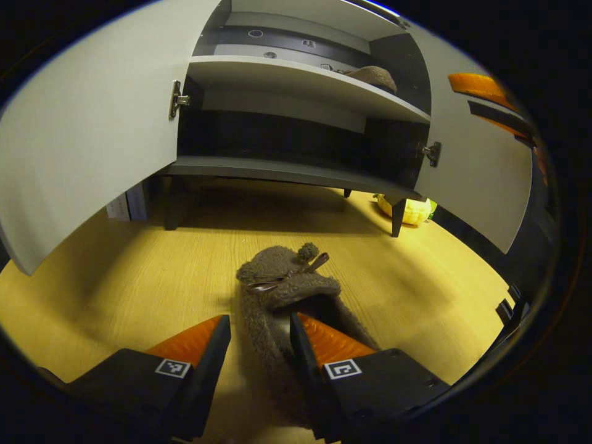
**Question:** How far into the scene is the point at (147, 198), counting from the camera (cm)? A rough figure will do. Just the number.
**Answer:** 27

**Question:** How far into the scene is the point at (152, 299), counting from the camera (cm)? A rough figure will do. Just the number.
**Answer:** 15

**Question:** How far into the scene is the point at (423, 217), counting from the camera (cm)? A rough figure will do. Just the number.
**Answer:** 48

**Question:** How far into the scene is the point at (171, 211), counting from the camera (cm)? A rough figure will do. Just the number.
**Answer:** 26

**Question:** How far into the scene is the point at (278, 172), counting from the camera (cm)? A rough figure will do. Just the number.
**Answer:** 25

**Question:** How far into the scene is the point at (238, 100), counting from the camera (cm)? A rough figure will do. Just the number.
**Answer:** 41

